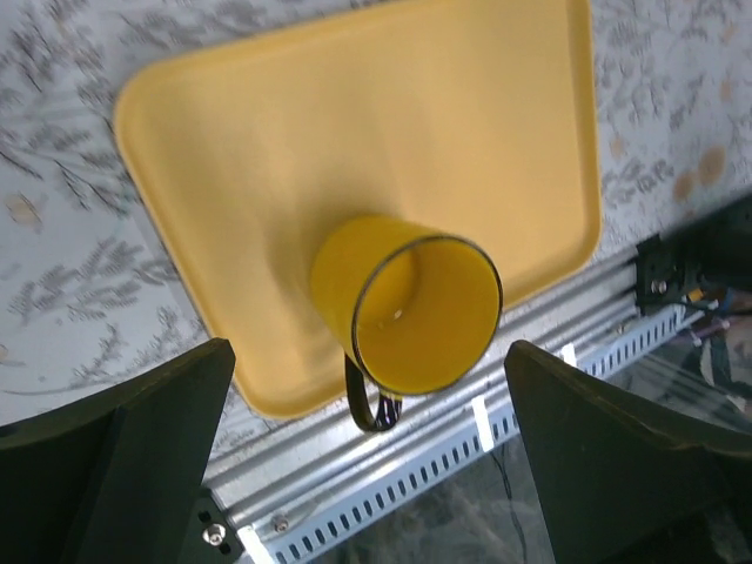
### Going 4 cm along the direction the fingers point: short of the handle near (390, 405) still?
no

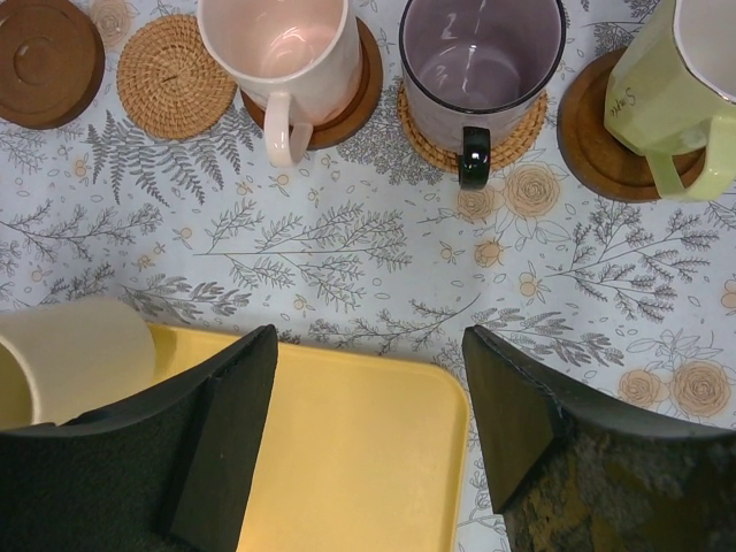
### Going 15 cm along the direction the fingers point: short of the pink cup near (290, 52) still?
yes

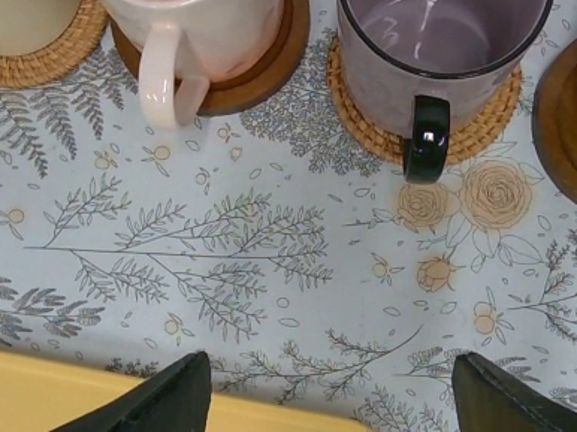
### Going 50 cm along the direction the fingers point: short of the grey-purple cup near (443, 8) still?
no

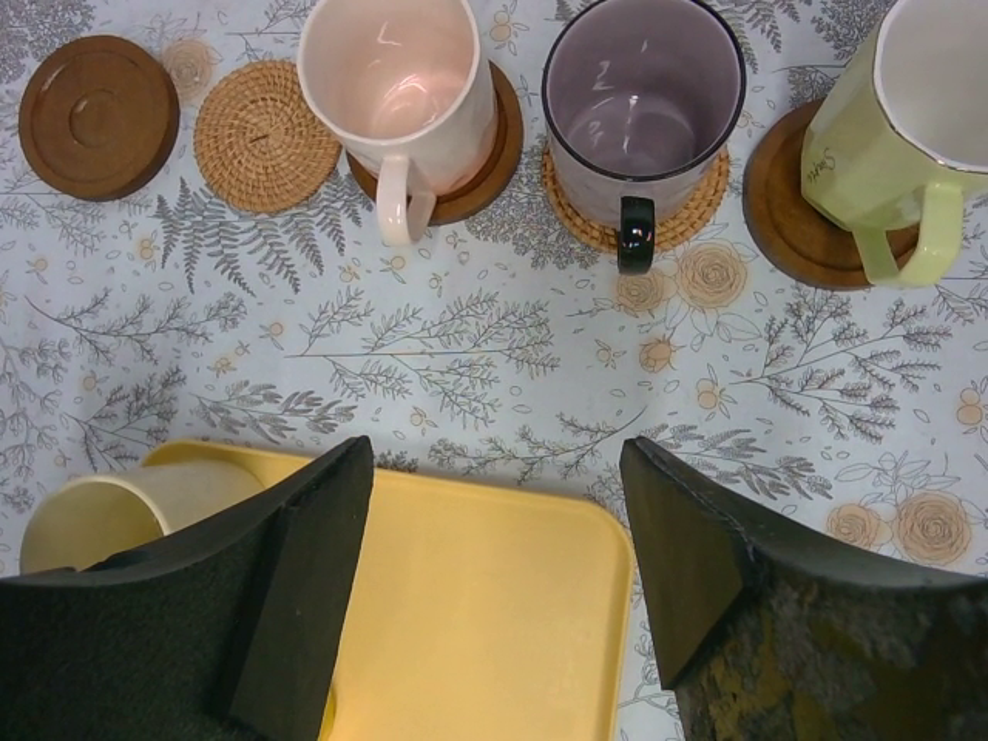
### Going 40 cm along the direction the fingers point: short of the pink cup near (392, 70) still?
no

